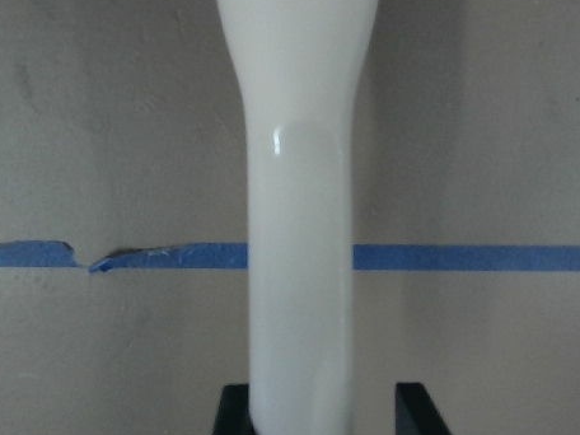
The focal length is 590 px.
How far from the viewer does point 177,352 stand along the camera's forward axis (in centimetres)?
21.5

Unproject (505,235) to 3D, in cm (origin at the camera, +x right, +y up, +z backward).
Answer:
(7.3, -0.6, -20.1)

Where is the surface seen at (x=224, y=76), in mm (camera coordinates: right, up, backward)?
(-20, 43, -177)

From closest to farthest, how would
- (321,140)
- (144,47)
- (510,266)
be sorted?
(321,140), (144,47), (510,266)

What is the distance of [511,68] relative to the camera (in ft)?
0.589

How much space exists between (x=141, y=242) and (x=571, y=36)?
149 millimetres

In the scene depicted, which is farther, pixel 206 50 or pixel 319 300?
pixel 206 50

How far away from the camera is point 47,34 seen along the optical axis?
0.561ft

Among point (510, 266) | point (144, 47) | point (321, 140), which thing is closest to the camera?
point (321, 140)

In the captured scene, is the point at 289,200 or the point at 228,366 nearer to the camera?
the point at 289,200

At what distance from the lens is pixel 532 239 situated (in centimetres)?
20.2

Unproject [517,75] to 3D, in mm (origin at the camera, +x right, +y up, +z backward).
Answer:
(69, 43, -181)

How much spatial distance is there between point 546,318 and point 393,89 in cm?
10.3

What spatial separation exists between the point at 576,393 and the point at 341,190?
15.5cm

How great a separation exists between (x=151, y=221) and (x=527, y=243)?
0.416 feet

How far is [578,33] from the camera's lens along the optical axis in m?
0.177

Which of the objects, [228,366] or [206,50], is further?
[228,366]

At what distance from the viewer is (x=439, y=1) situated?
0.561 ft

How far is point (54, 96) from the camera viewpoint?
17.8 centimetres

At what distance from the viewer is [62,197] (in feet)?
0.624

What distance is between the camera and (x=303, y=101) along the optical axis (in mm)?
128

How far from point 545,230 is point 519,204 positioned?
0.046ft

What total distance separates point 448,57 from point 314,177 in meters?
0.074
